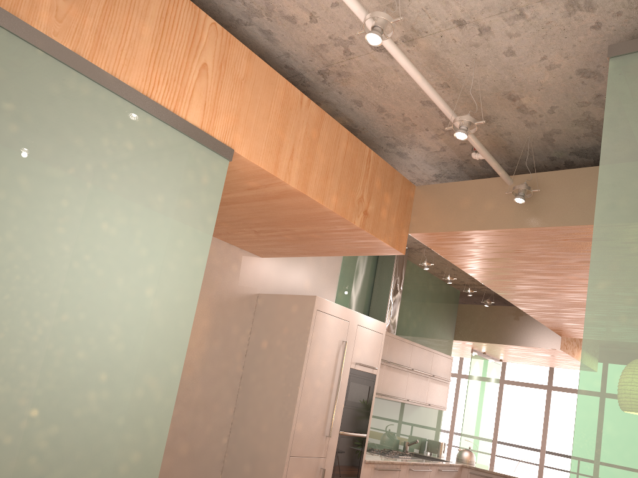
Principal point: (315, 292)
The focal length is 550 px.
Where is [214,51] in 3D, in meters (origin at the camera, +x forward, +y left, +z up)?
(2.79, 0.51, 1.23)

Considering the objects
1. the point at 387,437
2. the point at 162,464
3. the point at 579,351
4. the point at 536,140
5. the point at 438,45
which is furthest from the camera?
the point at 579,351

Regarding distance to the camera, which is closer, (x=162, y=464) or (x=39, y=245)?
(x=39, y=245)

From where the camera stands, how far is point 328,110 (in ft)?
12.7

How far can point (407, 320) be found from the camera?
7.39m

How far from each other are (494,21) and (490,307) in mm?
5976

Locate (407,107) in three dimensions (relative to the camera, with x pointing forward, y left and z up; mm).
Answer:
(3643, -616, 1227)

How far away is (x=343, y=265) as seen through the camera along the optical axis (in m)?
6.26

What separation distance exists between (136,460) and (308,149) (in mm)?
2006

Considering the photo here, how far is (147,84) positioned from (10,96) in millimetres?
618

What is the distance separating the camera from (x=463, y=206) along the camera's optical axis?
4064 millimetres

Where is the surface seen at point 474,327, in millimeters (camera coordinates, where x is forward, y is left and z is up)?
(8298, -2406, -524)

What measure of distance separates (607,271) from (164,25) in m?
2.28

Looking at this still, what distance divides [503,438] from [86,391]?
1120 cm

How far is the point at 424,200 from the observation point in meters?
4.29

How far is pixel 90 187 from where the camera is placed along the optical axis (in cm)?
231

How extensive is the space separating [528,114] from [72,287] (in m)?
2.86

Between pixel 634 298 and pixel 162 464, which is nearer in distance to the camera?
pixel 634 298

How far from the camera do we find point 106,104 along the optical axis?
235cm

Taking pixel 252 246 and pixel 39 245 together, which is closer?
pixel 39 245

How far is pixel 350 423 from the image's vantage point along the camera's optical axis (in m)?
5.24

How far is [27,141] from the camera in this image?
211 cm

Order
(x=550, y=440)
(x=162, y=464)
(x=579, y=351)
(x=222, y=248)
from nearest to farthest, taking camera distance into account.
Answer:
(x=162, y=464), (x=222, y=248), (x=579, y=351), (x=550, y=440)
